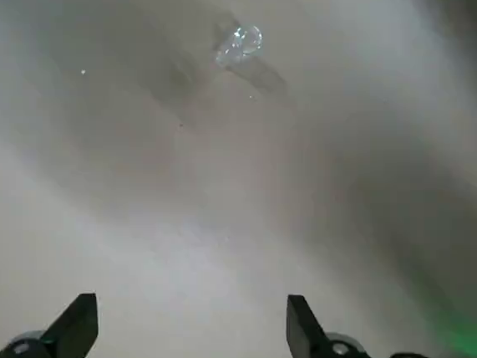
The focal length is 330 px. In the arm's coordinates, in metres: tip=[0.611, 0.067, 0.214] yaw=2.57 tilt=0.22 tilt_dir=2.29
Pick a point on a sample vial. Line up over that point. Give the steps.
Sample vial: at (239, 45)
Going straight down, the gripper lands at: (167, 205)
Offset right in the picture: about 0.080 m
Offset up in the picture: about 0.171 m
Picture right, in the arm's axes = (cos(yaw), sin(yaw)) = (cos(2.57), sin(2.57)) = (-0.841, 0.541)
Picture up, in the arm's axes = (-sin(yaw), cos(yaw)) = (-0.541, -0.841)
Move = offset right * picture right + offset up * picture up = 0.080 * (-0.841, 0.541) + 0.171 * (-0.541, -0.841) = (-0.160, -0.101) m
New position = tip + move = (0.611, 0.067) + (-0.160, -0.101) = (0.451, -0.034) m
Distance to move = sqrt((-0.160)^2 + (-0.101)^2) = 0.189 m
Already lined up (within 0.02 m)? 0.189 >= 0.02, so no
